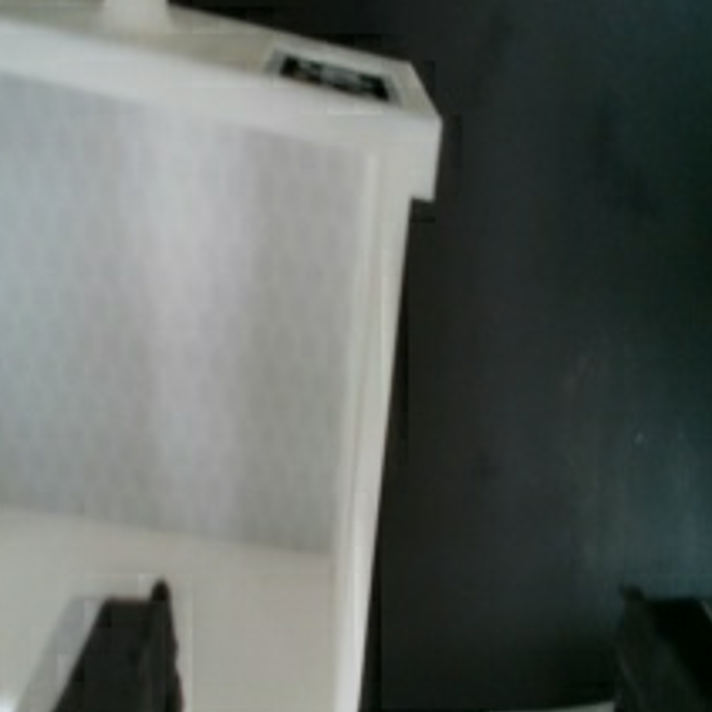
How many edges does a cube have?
Twelve edges

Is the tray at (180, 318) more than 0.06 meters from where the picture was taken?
Yes

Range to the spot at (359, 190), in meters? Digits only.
0.133

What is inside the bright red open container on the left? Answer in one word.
White

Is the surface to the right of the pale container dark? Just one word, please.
Yes

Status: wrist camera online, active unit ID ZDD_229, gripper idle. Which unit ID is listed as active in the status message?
The active unit ID is ZDD_229.

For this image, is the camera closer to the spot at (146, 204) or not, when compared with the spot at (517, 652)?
Yes

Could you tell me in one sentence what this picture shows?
A blurry close-up looks down into a white, open box-like container or drawer beside a dark surface, with dark gripper fingers at the bottom edge.

